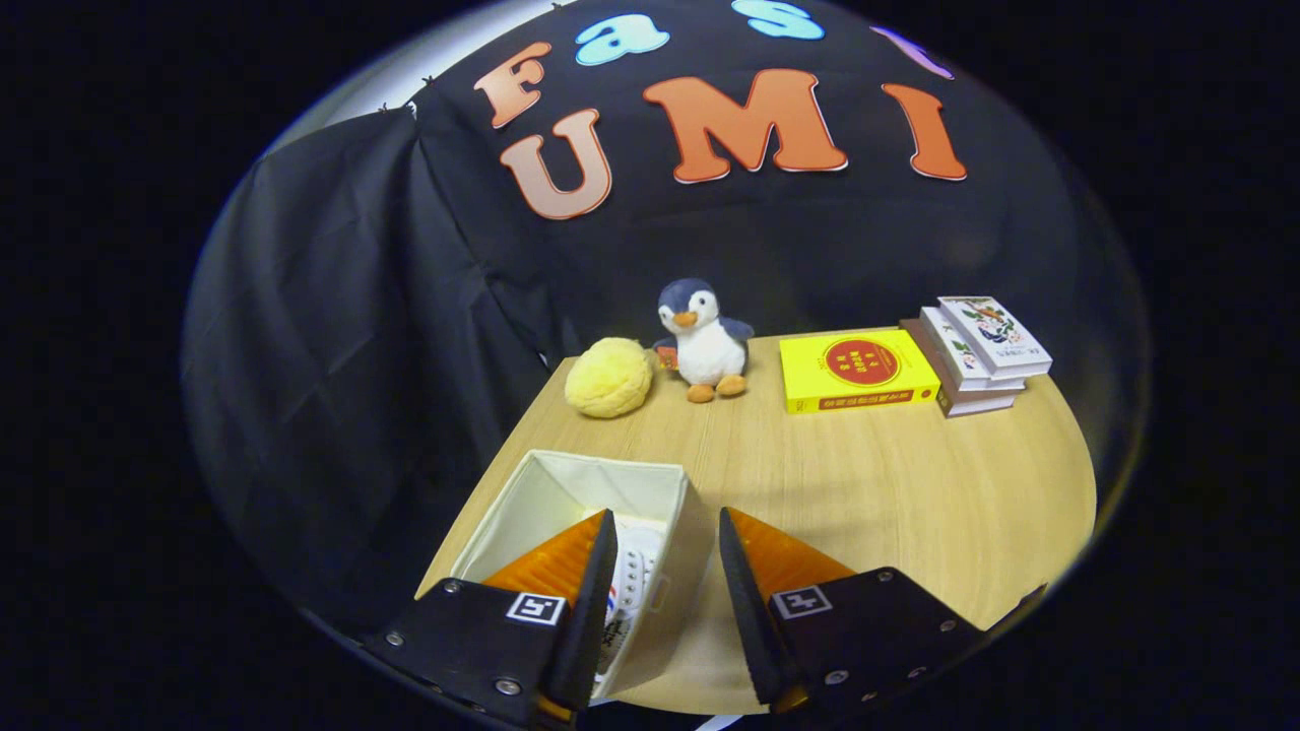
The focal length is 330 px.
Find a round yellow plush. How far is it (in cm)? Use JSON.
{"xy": [609, 378], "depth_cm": 58.5}
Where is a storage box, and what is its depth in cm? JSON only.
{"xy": [569, 497], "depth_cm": 40.2}
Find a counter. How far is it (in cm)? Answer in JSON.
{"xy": [894, 487], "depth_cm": 33.5}
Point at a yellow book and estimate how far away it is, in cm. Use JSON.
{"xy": [858, 371], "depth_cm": 48.2}
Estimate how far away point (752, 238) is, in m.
0.67
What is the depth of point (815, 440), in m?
0.45
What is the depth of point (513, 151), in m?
0.65
